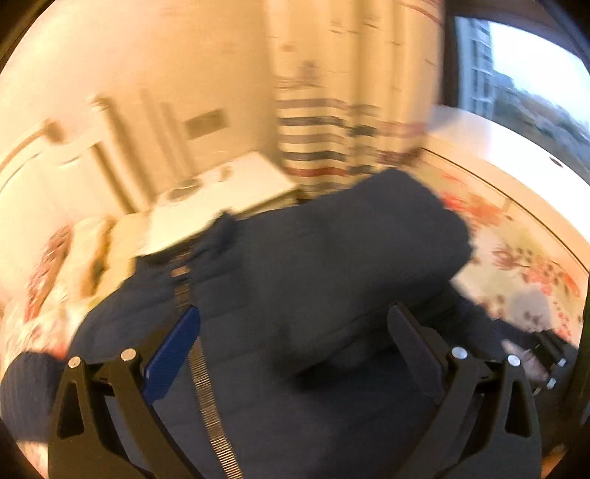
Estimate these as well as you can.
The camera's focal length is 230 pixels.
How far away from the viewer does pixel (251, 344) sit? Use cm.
18.8
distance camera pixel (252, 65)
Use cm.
68.6
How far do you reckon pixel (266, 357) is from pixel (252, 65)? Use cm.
95.2
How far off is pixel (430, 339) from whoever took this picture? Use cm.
7.0
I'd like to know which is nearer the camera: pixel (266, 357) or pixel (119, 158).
pixel (266, 357)
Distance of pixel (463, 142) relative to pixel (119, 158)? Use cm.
104.8
